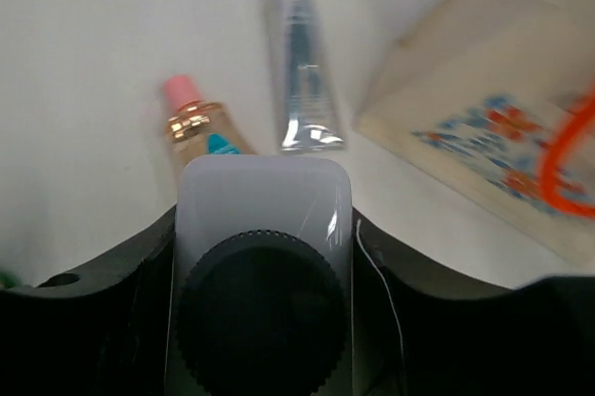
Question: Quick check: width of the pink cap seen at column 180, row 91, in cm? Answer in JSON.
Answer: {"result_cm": 3.0}

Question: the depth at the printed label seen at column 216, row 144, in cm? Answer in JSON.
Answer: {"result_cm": 36.5}

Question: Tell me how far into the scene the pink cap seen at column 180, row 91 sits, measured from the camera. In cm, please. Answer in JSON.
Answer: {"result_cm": 38.6}

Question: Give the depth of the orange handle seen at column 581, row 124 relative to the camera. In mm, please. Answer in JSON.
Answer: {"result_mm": 295}

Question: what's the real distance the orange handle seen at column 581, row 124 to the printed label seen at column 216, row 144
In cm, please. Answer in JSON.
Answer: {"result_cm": 29.1}

